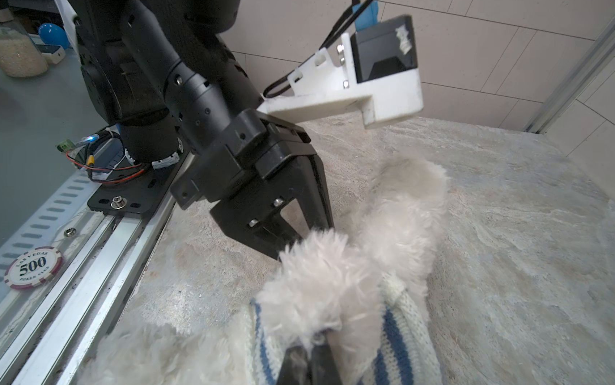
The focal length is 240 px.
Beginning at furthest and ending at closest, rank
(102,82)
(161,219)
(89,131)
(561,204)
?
1. (561,204)
2. (89,131)
3. (161,219)
4. (102,82)

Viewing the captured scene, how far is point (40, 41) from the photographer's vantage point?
49.2cm

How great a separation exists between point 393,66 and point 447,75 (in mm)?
549

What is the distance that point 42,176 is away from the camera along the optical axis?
0.298m

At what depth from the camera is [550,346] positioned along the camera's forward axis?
0.825ft

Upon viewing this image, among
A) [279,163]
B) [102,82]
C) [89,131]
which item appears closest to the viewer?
[279,163]

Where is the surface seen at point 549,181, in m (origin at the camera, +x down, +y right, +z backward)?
(-0.019, 0.439, -0.456)

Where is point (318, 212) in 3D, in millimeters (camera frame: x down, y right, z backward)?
(12, 7, -151)

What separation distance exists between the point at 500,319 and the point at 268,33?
0.589 m

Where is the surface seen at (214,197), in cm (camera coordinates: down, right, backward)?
(0.3, -4.9, -12.7)

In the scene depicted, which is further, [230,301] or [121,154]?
[121,154]

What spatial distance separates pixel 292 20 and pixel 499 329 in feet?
1.887

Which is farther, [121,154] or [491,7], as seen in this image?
[491,7]

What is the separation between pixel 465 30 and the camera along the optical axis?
20.16 inches

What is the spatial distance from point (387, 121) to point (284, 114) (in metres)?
0.058

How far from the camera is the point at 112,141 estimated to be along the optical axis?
355mm

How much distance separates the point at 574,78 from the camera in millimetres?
539

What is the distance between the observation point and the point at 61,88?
0.430 metres

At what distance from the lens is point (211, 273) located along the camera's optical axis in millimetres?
250

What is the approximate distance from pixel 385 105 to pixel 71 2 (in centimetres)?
20.6

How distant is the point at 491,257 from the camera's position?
318 mm

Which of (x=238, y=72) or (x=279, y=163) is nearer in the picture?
(x=279, y=163)

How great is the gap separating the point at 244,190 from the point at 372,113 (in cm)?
8.5
